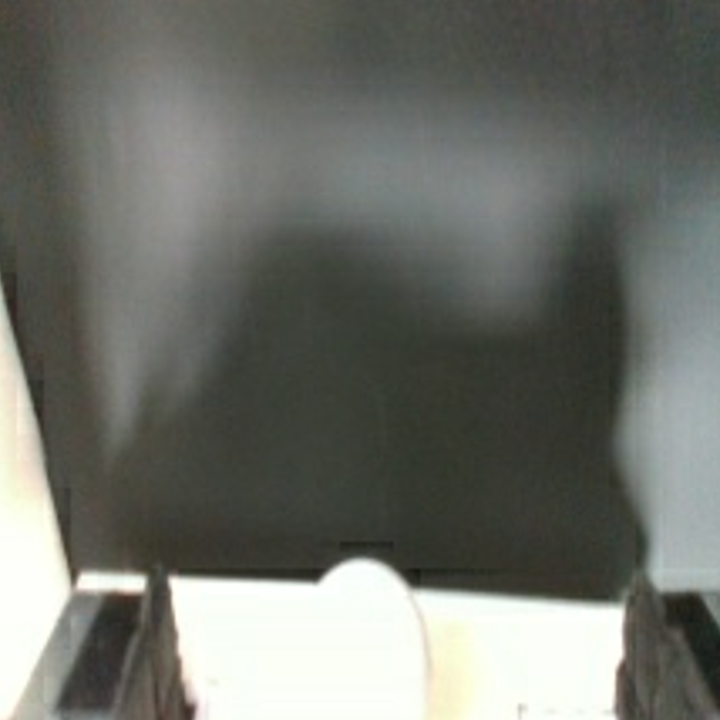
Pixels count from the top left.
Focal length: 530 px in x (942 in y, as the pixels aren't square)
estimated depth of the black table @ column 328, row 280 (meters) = 0.090
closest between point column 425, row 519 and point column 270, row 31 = point column 270, row 31
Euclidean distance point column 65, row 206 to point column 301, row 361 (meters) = 0.041
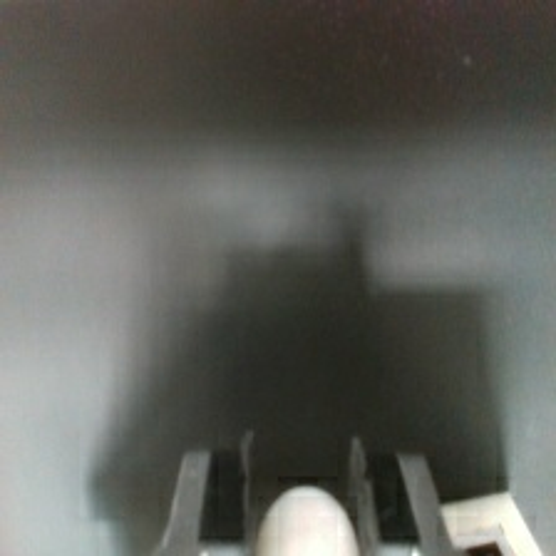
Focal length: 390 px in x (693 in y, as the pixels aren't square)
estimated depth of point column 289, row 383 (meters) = 0.088
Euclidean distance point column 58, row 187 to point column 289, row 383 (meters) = 0.051
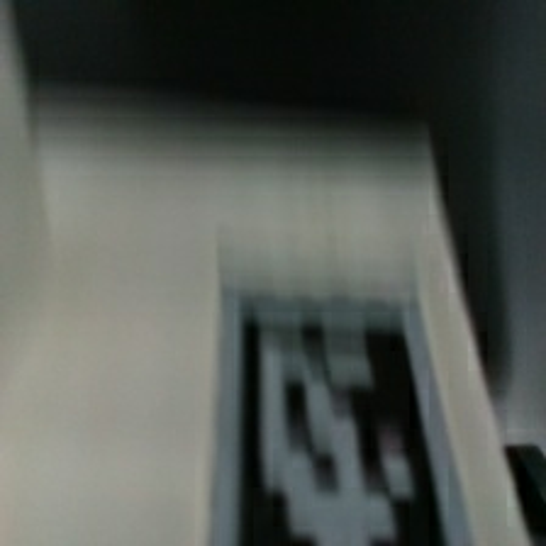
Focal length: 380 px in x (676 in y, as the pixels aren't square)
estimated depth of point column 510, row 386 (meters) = 0.084
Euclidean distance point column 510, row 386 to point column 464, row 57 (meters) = 0.048
